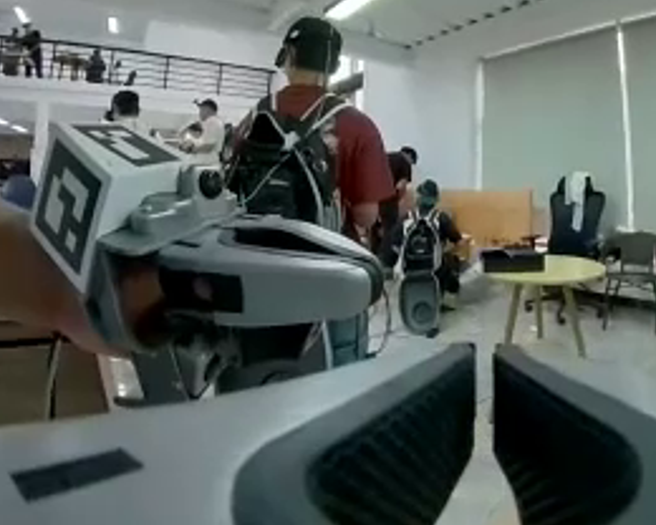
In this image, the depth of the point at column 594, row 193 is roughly 2.49 meters.
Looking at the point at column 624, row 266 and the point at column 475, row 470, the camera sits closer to the point at column 475, row 470.
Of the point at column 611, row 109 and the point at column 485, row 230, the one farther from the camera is the point at column 485, row 230.
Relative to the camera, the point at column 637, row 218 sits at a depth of 2.37 meters.
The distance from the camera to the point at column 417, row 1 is 2.89 meters.
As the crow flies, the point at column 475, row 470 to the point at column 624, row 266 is 2.09 meters.
